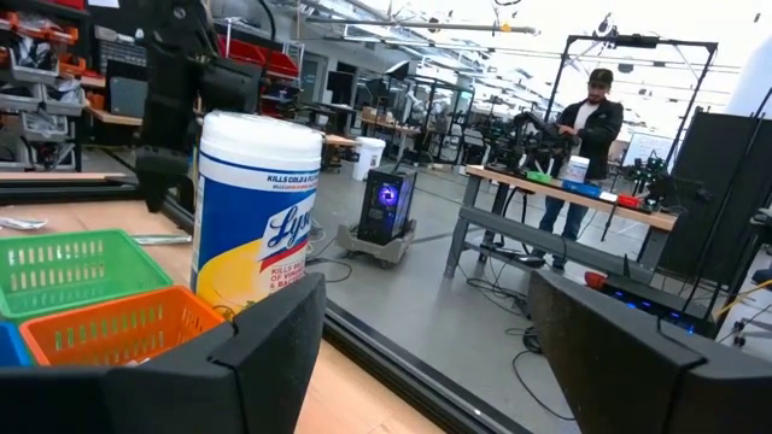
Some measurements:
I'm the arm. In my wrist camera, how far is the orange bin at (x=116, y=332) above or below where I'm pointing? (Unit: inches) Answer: 5.5 down
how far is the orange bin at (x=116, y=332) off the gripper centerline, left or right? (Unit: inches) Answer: 9.1 to the left
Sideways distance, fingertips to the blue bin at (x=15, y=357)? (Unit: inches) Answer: 10.0 to the left
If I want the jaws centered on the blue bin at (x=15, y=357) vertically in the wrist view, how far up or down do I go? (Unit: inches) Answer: 4.7 down
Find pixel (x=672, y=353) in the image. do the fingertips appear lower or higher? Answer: higher
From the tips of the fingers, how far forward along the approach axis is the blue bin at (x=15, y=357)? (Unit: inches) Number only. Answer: 4.3
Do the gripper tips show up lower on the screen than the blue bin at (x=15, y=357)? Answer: no
